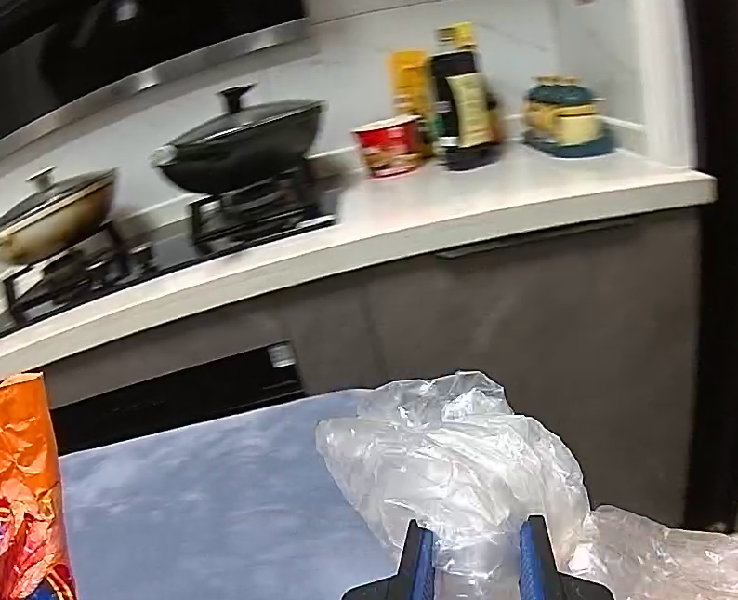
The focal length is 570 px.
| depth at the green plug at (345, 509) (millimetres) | not in this picture |
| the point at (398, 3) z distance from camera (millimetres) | 1169 |
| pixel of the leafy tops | no leafy tops in view |
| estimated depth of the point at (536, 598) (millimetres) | 80 |
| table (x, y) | (195, 515) |
